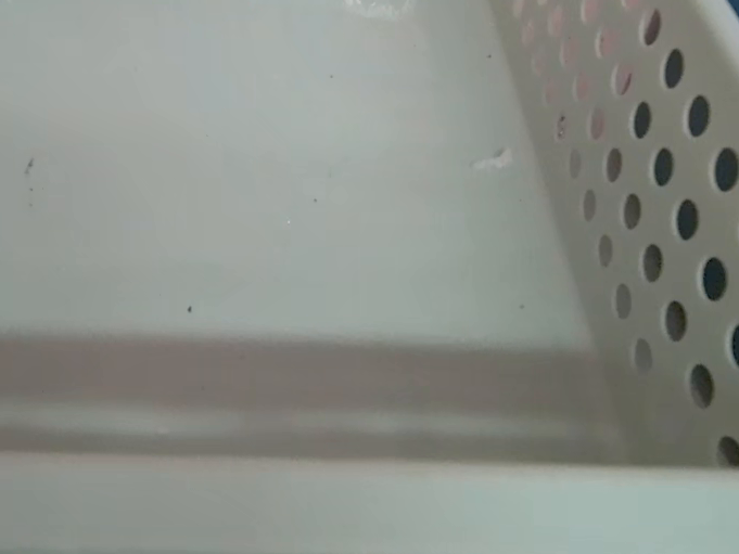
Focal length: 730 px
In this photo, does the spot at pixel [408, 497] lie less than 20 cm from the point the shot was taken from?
Yes
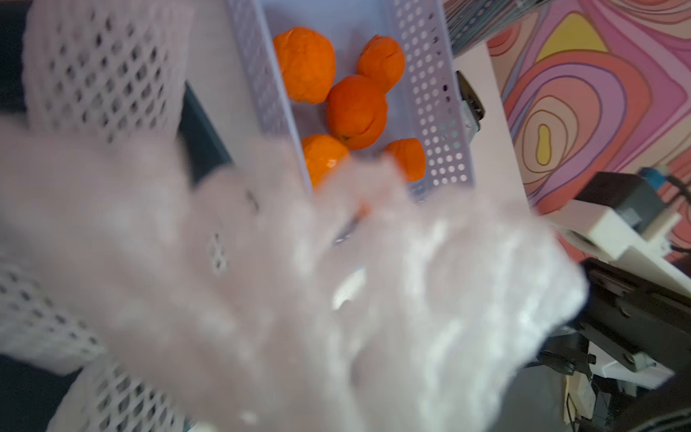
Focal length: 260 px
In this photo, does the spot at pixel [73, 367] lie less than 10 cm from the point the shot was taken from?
No
